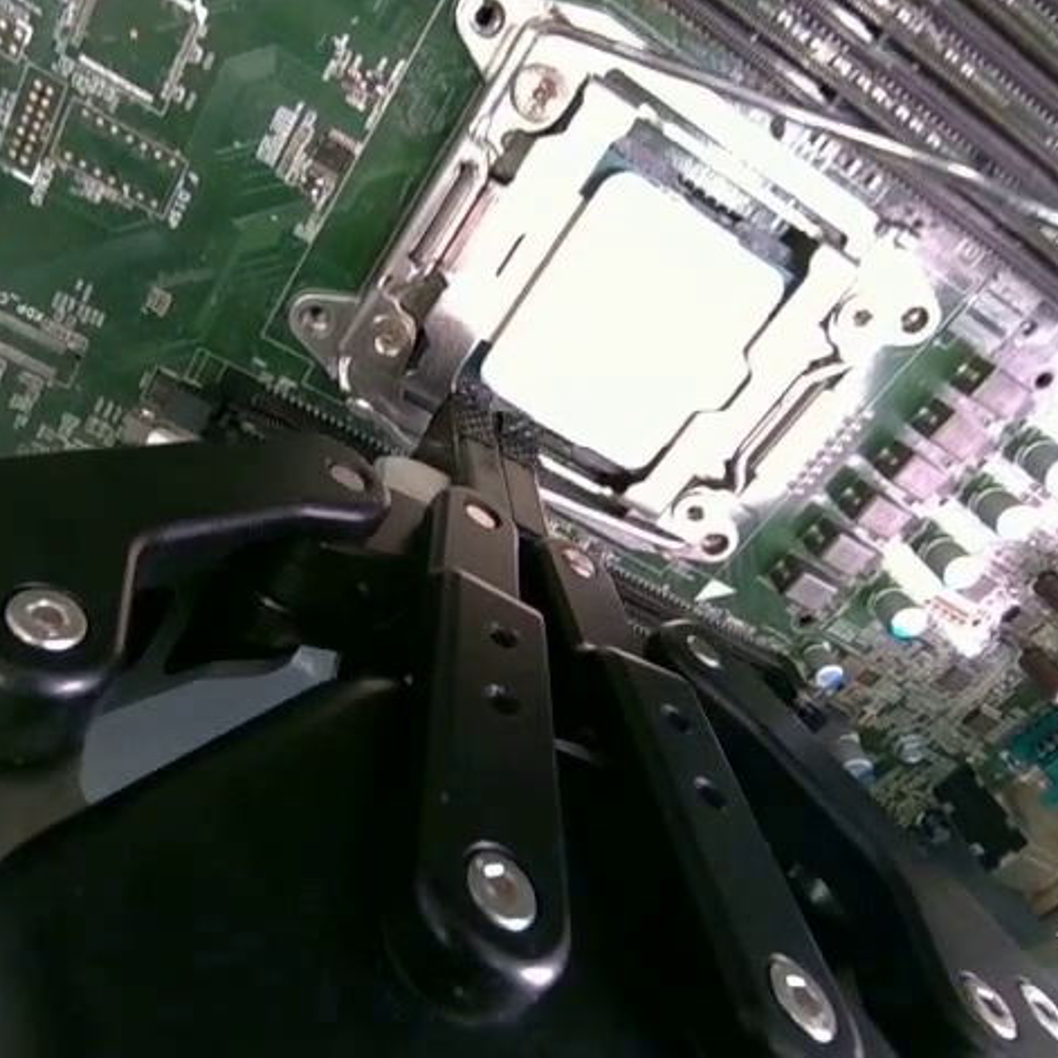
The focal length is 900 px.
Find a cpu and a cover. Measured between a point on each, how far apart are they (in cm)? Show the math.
Cpu: pixel (657, 317), depth ≈ 15.3 cm
Cover: pixel (432, 236), depth ≈ 14.7 cm
Difference in the image plane ≈ 4.1 cm
Depth difference = 15.3 − 14.7 = 0.6 cm
Total distance = √(difference in the image plane² + depth difference²) = √(4.1² + 0.6²) = 4.1 cm
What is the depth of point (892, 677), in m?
0.206
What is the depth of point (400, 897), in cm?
6.2
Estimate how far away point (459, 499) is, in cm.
11.9
